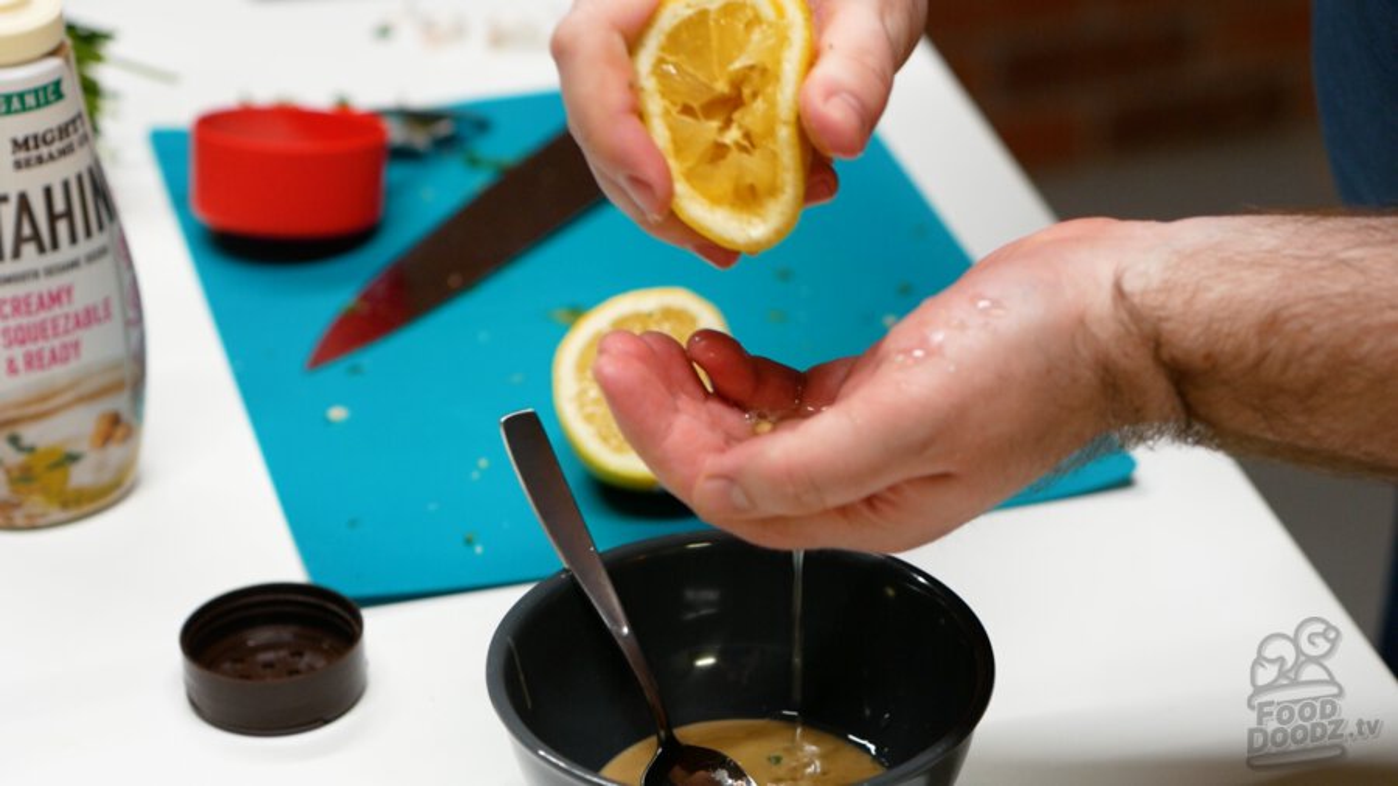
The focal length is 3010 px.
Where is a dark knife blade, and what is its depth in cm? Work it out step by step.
Position in the image: (468, 246)
Edges: (306, 364), (586, 162)
Span in the image = √((586 − 306)² + (364 − 162)²) = 345 px
Actual span ≈ 12.4 cm
Distance from the camera = focal length × actual span ÷ span in the image = 3010 × 12.4 ÷ 345 = 108.2 cm
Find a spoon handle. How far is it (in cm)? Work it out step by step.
Position in the image: (575, 541)
Edges: (513, 413), (671, 733)
Span in the image = √((671 − 513)² + (733 − 413)²) = 357 px
Actual span ≈ 9.9 cm
Distance from the camera = focal length × actual span ÷ span in the image = 3010 × 9.9 ÷ 357 = 83.5 cm
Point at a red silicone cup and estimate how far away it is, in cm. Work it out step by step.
Position in the image: (289, 171)
Edges: (191, 171), (382, 173)
Span in the image = √((382 − 191)² + (173 − 171)²) = 191 px
Actual span ≈ 6.8 cm
Distance from the camera = focal length × actual span ÷ span in the image = 3010 × 6.8 ÷ 191 = 107.2 cm
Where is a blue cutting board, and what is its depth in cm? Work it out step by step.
Position in the image: (494, 342)
Edges: (253, 420), (960, 264)
Span in the image = √((960 − 253)² + (420 − 264)²) = 724 px
Actual span ≈ 24.9 cm
Distance from the camera = focal length × actual span ÷ span in the image = 3010 × 24.9 ÷ 724 = 103.5 cm
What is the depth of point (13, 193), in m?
0.890
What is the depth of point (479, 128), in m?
1.176
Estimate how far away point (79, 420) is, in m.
0.925
